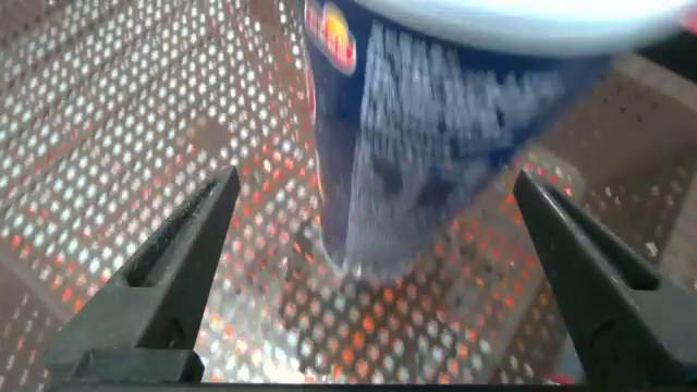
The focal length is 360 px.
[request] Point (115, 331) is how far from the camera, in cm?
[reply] I'd say 6.8 centimetres.
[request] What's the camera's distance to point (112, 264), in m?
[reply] Somewhere near 0.224 metres.
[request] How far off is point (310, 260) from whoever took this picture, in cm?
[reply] 23.3 centimetres from the camera.
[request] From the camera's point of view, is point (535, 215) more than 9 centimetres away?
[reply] yes
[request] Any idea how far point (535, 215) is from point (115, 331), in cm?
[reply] ~11.6 centimetres
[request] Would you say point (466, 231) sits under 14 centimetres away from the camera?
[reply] no
